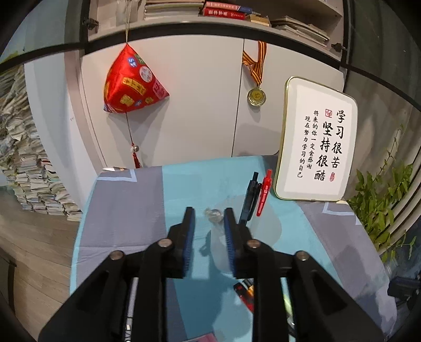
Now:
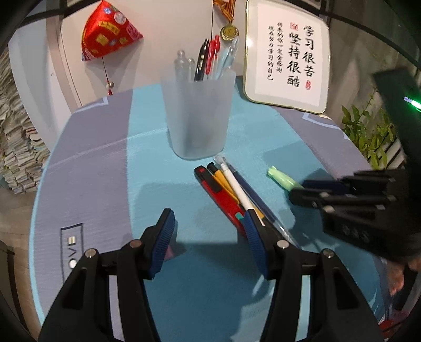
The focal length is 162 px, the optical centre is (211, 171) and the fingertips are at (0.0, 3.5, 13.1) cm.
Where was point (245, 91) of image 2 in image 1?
[276, 189]
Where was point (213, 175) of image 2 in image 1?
[247, 289]
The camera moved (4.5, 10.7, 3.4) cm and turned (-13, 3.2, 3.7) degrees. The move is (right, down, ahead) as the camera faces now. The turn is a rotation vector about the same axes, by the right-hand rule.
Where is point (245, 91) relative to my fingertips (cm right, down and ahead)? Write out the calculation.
Same point in image 1: (276, 189)
Lens distortion: too large to triangulate
Depth by eye ≈ 26.5 cm
Right of the camera ≈ 6.3 cm
Down from the camera ≈ -14.7 cm
Offset = (right, down, depth) − fingertips = (6.3, -14.7, 26.5) − (0.0, 3.5, 13.1) = (6.3, -18.2, 13.4) cm
If I closed now, would that point be between the fingertips? no
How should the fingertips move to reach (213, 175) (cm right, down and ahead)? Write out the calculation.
Same point in image 1: (247, 289)
Lens distortion: too large to triangulate
Depth by eye ≈ 16.5 cm
Right of the camera = (x − centre x) × depth ÷ focal length = (213 − 211) × 16.5 ÷ 162 = 0.2 cm
Down from the camera = (y − centre y) × depth ÷ focal length = (175 − 171) × 16.5 ÷ 162 = 0.4 cm
Offset = (right, down, depth) − fingertips = (0.2, 0.4, 16.5) − (0.0, 3.5, 13.1) = (0.2, -3.1, 3.4) cm
If I closed now, would that point be between the fingertips? no
